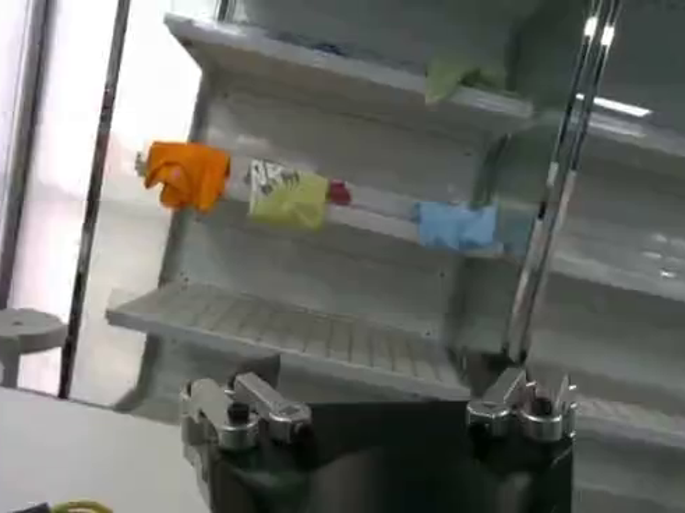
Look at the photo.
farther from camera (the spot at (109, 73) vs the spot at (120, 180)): The spot at (120, 180).
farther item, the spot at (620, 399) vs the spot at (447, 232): The spot at (620, 399).
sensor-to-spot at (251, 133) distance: 146 centimeters.
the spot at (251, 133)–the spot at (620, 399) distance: 135 centimeters.
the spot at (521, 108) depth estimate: 108 centimeters.
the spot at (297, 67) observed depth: 113 centimeters.
